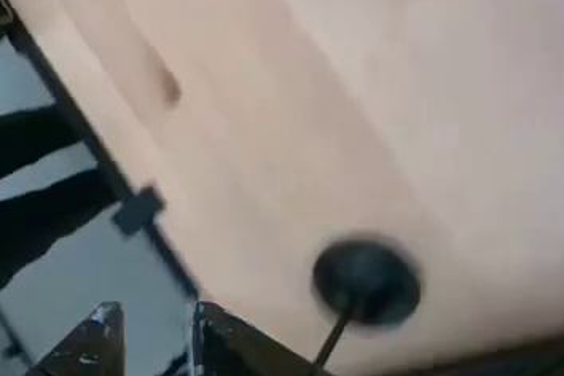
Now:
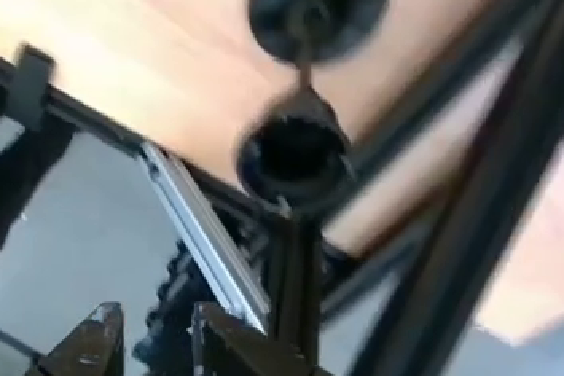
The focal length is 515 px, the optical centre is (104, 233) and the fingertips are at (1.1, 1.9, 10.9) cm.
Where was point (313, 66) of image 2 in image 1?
[350, 323]
